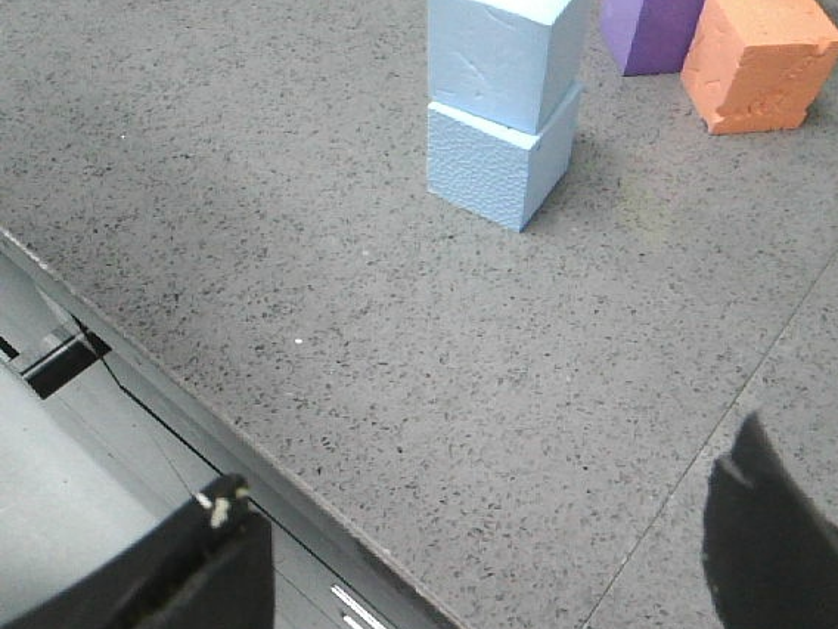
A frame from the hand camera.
Which way should the end effector shift to line up with the purple cube, left or right? right
How far does the hand need to go straight ahead to be even with the purple cube, in m? Just the number. 0.392
Homework: in the wrist camera image, how far above or below the gripper axis is the purple cube, in m? Just the number. Use signs: + is up. +0.086
